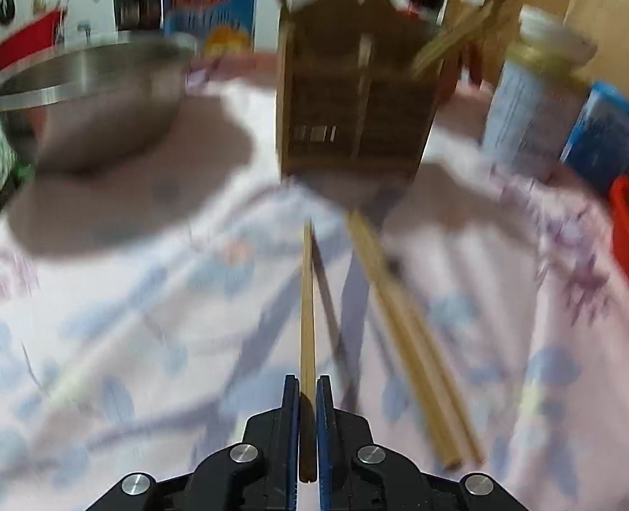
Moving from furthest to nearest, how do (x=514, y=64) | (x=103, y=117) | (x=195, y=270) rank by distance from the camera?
1. (x=514, y=64)
2. (x=103, y=117)
3. (x=195, y=270)

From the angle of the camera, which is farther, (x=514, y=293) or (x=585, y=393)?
(x=514, y=293)

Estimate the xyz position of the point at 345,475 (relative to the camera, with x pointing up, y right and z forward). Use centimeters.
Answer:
(-5.0, 0.7, 6.9)

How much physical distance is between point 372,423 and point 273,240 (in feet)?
0.50

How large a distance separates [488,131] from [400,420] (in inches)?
16.77

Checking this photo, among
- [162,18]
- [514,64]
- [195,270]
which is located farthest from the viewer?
[162,18]

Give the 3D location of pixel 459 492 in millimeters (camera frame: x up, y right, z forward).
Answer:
(-51, 33, 58)

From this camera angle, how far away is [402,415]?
0.18 meters

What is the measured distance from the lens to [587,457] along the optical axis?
15.1 centimetres

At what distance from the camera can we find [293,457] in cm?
7.4

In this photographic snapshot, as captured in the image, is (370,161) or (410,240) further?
(370,161)

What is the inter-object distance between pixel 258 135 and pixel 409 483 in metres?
0.39

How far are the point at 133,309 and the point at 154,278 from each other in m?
0.03

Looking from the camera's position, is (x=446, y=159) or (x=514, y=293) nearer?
(x=514, y=293)

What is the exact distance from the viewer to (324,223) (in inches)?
11.17

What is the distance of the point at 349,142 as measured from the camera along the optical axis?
0.31 metres

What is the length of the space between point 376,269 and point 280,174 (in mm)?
138

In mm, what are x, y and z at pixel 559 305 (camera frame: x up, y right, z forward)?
(-37, 218, 251)

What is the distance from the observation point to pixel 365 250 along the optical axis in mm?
263

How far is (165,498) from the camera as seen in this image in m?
0.06

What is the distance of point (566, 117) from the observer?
13.45 inches

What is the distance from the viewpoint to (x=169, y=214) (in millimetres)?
274

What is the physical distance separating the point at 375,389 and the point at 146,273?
0.17 meters
